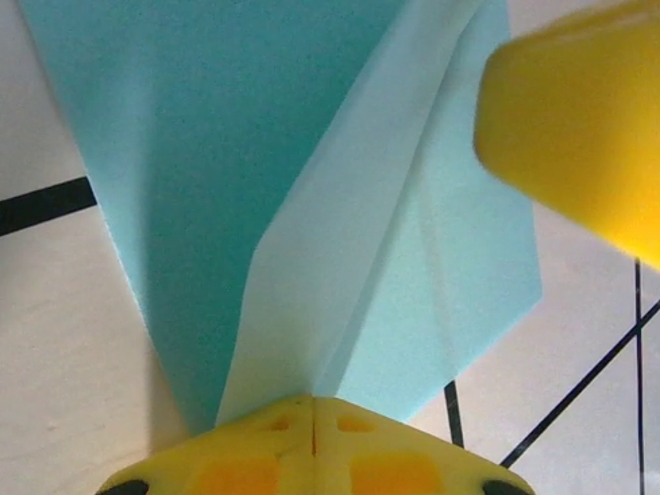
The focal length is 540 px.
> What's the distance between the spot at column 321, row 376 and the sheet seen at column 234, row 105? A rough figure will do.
~5 centimeters
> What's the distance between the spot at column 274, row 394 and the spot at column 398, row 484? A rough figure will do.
~3 centimeters
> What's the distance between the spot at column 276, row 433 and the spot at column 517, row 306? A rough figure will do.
~8 centimeters
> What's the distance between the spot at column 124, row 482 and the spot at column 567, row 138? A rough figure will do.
~7 centimeters
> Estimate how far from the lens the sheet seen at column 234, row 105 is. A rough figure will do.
It's 8 centimeters away.
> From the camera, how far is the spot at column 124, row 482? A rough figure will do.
Depth: 6 centimeters.
